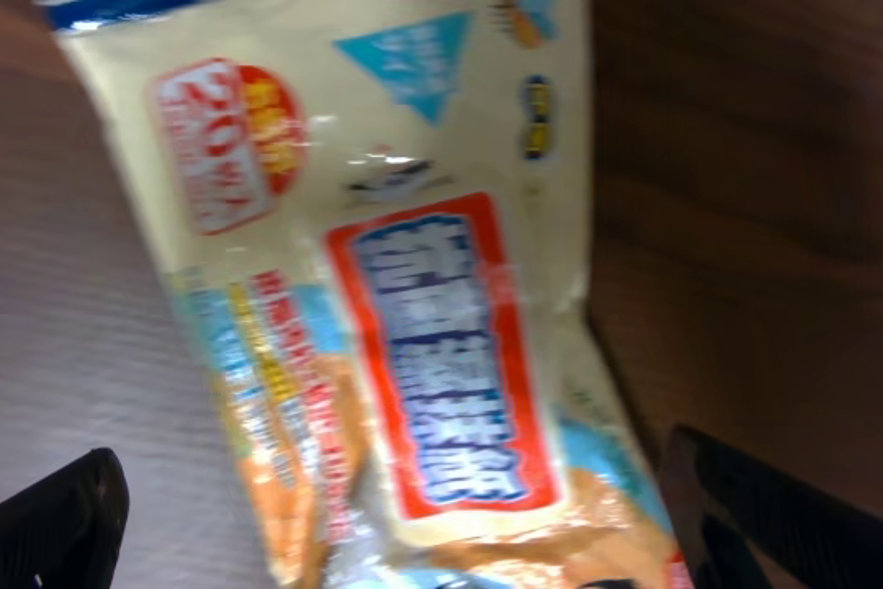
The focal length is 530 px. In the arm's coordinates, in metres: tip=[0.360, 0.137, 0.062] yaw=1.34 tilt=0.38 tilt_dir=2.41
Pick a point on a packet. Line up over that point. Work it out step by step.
Packet: pixel (347, 138)
Spot straight below the gripper: (333, 382)
Error right in the image ~ 0.001 m
Error up in the image ~ 0.069 m
Image right, in the arm's axes = (cos(yaw), sin(yaw)) = (cos(1.34), sin(1.34)) = (0.229, 0.973)
Image up, in the arm's axes = (-sin(yaw), cos(yaw)) = (-0.973, 0.229)
Move = error right * image right + error up * image up = 0.001 * (0.229, 0.973) + 0.069 * (-0.973, 0.229) = (-0.067, 0.017) m
Goal = tip + move = (0.360, 0.137) + (-0.067, 0.017) = (0.293, 0.154) m
Length of the move = sqrt((-0.067)**2 + 0.017**2) = 0.069 m
Already lined up (within 0.02 m)? 0.069 >= 0.02, so no
